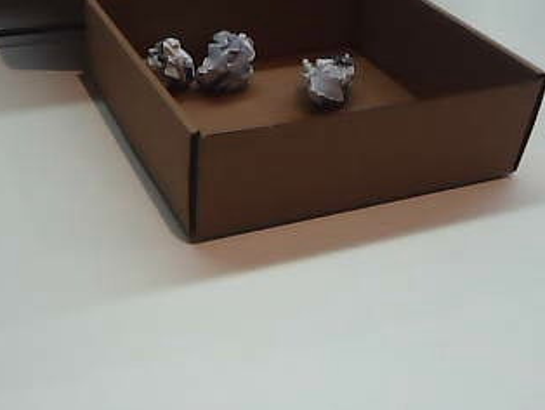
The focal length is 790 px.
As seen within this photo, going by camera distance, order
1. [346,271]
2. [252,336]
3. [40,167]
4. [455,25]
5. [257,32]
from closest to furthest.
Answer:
[252,336] < [346,271] < [40,167] < [455,25] < [257,32]

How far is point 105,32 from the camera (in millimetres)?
474

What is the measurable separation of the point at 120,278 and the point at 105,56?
17.5 centimetres

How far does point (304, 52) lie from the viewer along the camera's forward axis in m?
0.59

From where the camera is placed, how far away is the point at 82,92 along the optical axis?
1.703 feet

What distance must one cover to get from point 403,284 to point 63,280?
16.4cm

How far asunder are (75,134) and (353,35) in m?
0.23

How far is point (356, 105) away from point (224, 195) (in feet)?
0.57

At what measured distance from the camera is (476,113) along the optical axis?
434mm

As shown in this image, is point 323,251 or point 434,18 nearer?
point 323,251

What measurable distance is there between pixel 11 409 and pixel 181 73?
0.904ft

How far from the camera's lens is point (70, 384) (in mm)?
315

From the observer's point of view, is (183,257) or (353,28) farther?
(353,28)

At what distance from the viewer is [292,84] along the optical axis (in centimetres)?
55.0

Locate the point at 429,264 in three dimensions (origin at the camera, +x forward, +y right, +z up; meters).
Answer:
(0.402, 0.078, -0.030)

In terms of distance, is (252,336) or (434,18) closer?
(252,336)

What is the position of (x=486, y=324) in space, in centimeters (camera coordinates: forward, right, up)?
(37.0, 9.8, -5.5)

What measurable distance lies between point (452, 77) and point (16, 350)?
0.32 metres

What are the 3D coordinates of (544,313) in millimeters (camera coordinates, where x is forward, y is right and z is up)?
(381, 126, -51)

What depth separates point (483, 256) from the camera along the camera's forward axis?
1.354 ft

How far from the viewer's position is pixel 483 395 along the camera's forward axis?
0.33 meters

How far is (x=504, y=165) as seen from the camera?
469mm

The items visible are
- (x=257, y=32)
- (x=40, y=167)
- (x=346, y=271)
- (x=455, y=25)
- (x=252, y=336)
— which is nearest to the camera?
(x=252, y=336)
